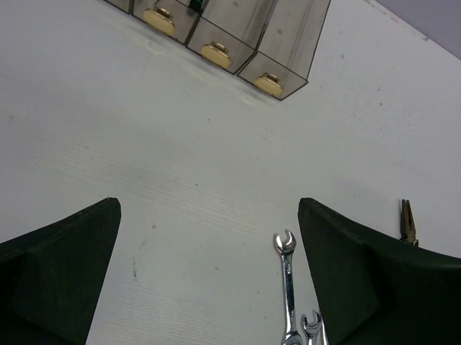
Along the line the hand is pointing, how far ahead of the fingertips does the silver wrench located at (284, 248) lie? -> 8.7 cm
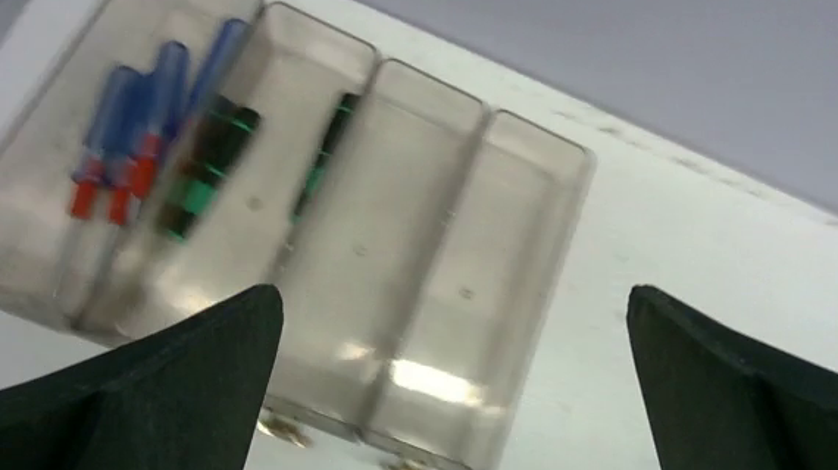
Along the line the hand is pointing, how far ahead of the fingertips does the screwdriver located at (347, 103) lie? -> 25.4 cm
